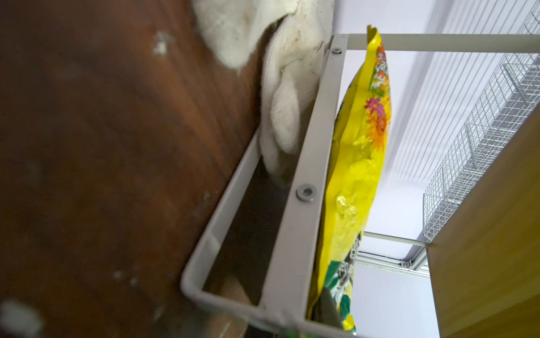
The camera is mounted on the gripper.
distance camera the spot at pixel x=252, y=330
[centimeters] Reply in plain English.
Relative to the camera, the spot at pixel x=252, y=330 sits at a depth of 7.0 centimeters.
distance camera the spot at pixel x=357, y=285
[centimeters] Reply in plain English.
Relative to the camera, the spot at pixel x=357, y=285 sits at a depth of 81.2 centimeters.
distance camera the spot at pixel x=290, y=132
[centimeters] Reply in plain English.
Relative to the camera, the spot at pixel x=290, y=132 sits at a depth of 9.8 centimeters.
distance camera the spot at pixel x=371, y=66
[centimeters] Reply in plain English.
Relative to the camera, the spot at pixel x=371, y=66 sits at a depth of 10.6 centimeters.
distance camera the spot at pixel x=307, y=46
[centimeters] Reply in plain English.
Relative to the camera, the spot at pixel x=307, y=46 sits at a depth of 11.4 centimeters.
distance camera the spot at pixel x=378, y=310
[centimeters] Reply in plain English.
Relative to the camera, the spot at pixel x=378, y=310 sits at a depth of 75.7 centimeters.
